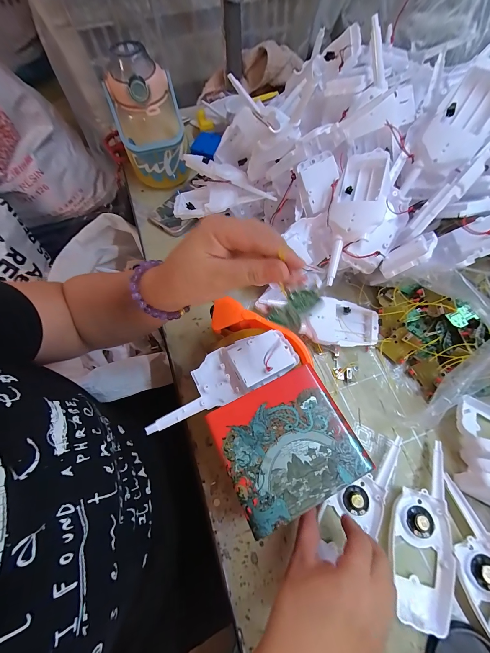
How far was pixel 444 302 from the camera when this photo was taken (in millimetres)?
332

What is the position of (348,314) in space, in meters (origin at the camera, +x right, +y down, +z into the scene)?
(0.147, -0.016, 0.369)

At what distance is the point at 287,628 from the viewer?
7.40 inches

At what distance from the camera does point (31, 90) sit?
2.230 feet

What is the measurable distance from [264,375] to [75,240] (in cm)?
56.6

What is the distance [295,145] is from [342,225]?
4.84 inches

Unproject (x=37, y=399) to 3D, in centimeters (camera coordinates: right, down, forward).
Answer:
(-17.0, 6.0, 21.3)

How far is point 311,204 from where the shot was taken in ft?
1.166

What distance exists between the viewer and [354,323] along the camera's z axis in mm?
370

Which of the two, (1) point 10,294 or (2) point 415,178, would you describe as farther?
(2) point 415,178

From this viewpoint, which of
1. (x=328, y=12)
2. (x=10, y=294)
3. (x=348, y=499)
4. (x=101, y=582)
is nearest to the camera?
(x=101, y=582)

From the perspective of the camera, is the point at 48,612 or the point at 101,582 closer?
the point at 48,612

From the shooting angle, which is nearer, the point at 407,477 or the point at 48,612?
the point at 48,612

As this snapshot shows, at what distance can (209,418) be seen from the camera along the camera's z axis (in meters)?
0.244

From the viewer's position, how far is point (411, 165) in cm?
33.3

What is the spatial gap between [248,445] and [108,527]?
133 millimetres

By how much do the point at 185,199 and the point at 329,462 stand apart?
44.0 cm

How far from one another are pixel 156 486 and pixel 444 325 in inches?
17.56

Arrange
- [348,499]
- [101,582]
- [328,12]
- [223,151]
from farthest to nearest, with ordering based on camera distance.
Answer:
[328,12]
[223,151]
[348,499]
[101,582]

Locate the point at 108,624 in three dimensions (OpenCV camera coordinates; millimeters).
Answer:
(-99, 216, 188)

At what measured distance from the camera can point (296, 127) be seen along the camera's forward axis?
1.036 feet

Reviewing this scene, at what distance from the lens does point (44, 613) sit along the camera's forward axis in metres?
0.160

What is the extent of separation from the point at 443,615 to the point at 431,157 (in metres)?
0.483
